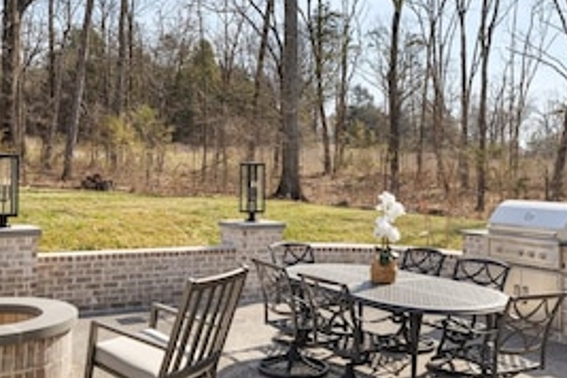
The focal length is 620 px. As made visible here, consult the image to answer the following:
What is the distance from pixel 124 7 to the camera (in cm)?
1732

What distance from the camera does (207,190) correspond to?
48.9ft

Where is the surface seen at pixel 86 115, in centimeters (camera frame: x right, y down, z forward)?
(-692, -256, 2168)

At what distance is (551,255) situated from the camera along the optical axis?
19.1ft

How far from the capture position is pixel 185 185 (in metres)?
15.3

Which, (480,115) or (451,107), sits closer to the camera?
(480,115)

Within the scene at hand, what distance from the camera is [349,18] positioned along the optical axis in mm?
22434

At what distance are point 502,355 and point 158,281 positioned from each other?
3.82 m

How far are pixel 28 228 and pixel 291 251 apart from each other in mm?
2514

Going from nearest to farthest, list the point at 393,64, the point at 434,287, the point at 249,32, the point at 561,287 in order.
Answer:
the point at 434,287, the point at 561,287, the point at 393,64, the point at 249,32

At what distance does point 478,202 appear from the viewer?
631 inches

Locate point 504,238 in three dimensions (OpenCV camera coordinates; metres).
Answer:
(2.19, 0.50, 6.25)

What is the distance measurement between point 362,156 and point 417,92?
14.0 feet

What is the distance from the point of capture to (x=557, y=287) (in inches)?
230

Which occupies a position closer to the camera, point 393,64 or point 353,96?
point 393,64

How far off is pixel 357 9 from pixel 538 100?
7.41m

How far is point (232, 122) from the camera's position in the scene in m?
20.2

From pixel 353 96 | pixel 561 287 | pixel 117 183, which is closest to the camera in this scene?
pixel 561 287

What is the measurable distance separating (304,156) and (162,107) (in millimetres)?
5810

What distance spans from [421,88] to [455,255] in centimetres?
1676

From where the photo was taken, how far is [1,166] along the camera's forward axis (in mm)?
5489

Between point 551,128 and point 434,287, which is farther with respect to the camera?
point 551,128

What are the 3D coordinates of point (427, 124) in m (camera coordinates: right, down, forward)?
(5.55, -2.49, 24.21)
